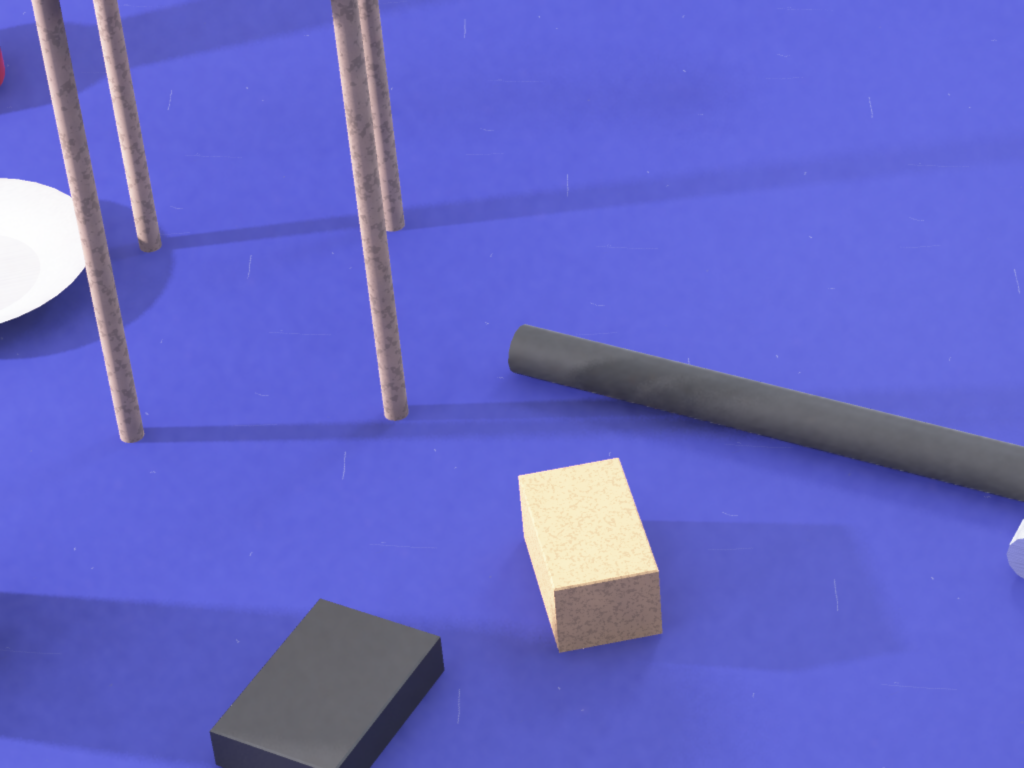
**Question:** What's the length of the vector from the spot at (x=114, y=215) to the box at (x=329, y=693)?
[1] 0.43 m [2] 1.75 m [3] 0.87 m [4] 3.52 m
**Answer:** [1] 0.43 m

**Question:** What's the length of the vector from the spot at (x=430, y=254) to the spot at (x=9, y=318)?
[1] 0.40 m [2] 0.22 m
**Answer:** [2] 0.22 m

**Question:** What's the length of the vector from the spot at (x=474, y=85) to the spot at (x=876, y=11)?
[1] 0.24 m [2] 1.85 m [3] 0.47 m [4] 0.94 m
**Answer:** [1] 0.24 m

